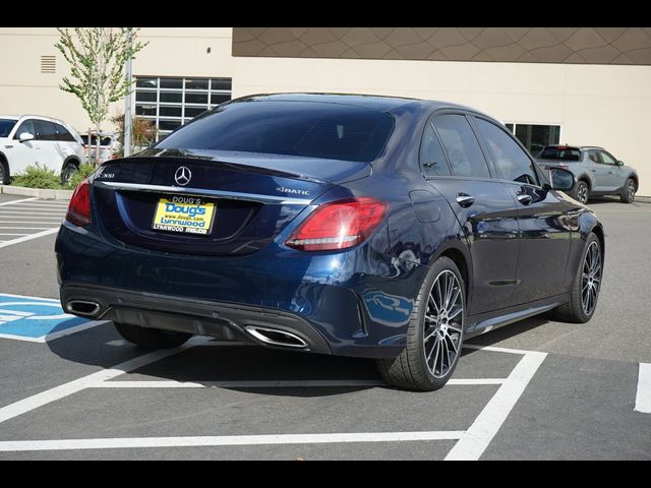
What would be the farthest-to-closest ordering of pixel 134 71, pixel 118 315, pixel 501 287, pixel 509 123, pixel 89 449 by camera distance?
pixel 134 71
pixel 509 123
pixel 501 287
pixel 118 315
pixel 89 449

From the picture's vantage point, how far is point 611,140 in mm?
33188

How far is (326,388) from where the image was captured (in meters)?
5.64

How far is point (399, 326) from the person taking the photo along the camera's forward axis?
520 cm

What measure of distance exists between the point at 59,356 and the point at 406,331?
2.27 m

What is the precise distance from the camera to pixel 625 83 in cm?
3309

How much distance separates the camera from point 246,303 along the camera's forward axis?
4.89 metres

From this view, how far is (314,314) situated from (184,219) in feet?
2.72

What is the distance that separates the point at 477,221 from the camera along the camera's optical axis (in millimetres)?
5980

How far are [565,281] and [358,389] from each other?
2572 millimetres

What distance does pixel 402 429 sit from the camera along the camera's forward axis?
4.86m

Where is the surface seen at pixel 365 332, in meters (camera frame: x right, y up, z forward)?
(0.20, -0.43, 5.01)

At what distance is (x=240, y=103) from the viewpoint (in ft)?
20.9

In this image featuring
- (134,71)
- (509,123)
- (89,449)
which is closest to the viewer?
(89,449)

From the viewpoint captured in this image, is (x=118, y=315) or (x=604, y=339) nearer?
(x=118, y=315)

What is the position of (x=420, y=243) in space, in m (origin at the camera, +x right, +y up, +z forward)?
(0.49, 0.00, 5.31)

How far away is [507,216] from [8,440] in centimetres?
336

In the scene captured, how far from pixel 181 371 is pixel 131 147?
24.7 m

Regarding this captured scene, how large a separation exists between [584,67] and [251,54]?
36.2 ft

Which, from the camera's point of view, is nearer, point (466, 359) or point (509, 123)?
point (466, 359)

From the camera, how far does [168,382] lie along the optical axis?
5.64 m

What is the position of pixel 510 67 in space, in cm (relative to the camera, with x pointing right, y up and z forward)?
(606, 579, 3362)

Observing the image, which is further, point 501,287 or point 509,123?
point 509,123
